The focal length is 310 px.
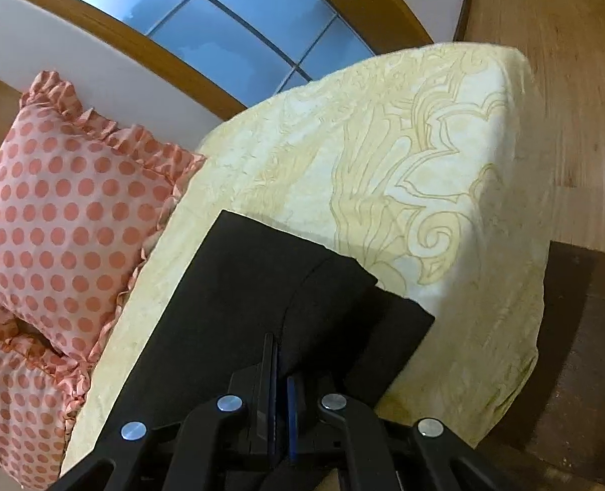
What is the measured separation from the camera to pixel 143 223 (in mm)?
420

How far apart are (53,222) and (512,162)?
1.747 feet

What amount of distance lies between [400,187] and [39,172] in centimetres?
50.6

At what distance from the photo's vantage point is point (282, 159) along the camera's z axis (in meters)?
0.242

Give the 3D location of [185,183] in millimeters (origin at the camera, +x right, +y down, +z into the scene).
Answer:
(-170, -94, 427)

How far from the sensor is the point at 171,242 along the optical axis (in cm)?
35.9

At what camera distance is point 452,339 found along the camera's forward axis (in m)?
0.109

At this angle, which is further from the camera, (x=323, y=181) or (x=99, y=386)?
(x=99, y=386)

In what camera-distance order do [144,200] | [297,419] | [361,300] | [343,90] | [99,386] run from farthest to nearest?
1. [144,200]
2. [99,386]
3. [343,90]
4. [361,300]
5. [297,419]

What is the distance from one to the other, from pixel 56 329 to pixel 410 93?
578mm

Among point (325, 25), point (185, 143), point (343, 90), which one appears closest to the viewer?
point (343, 90)

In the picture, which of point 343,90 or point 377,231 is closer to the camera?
point 377,231

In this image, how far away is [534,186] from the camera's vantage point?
145mm

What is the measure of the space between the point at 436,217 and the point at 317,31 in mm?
1380

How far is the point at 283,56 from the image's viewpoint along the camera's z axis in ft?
3.545

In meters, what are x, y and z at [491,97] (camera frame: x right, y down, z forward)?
(0.097, -0.076, 0.123)

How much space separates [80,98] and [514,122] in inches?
27.13

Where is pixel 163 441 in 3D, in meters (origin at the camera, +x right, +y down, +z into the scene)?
(-0.035, 0.050, 0.063)

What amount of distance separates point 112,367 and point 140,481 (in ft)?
1.198

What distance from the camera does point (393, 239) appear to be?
5.03 inches

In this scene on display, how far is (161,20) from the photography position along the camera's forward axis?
2.534 ft

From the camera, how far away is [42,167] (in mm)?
347
